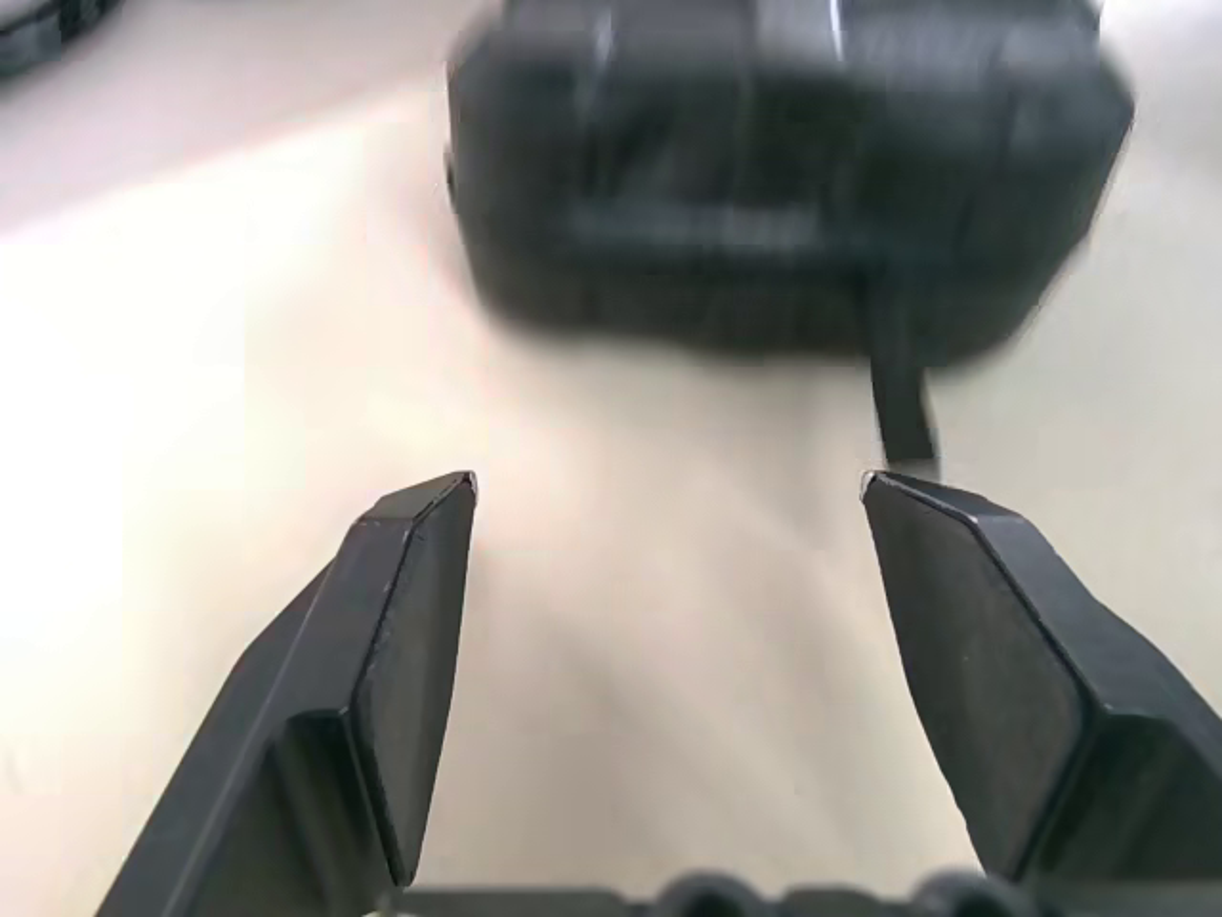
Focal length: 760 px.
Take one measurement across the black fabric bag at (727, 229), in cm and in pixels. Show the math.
True size ≈ 12.6 cm
Edges: (463, 229), (1087, 229)
Size in pixels = 1087 - 463 = 624 px
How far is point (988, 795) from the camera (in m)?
0.071
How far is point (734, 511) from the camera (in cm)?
13.8
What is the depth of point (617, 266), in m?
0.152
